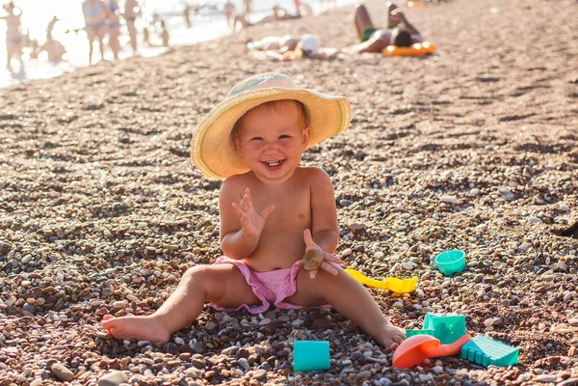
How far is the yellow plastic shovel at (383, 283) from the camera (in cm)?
327.9
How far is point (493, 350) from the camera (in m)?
2.56
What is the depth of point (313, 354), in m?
2.49
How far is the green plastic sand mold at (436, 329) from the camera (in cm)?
267.8
